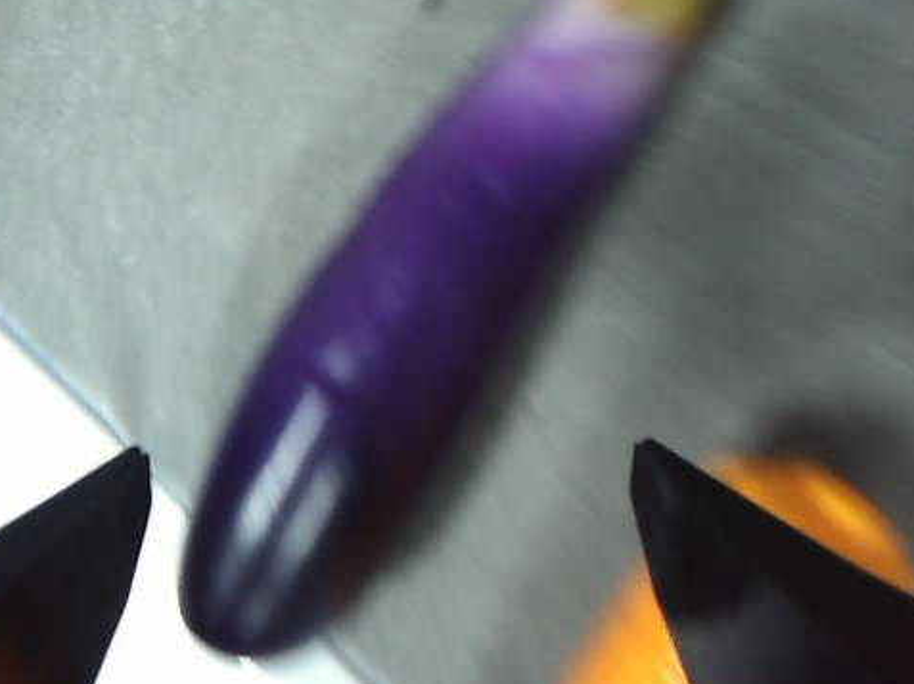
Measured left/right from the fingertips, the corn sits 4 cm to the right.
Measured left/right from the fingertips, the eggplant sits 1 cm to the right.
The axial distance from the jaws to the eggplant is 7 cm.
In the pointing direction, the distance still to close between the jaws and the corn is 2 cm.
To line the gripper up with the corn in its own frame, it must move 6 cm down.
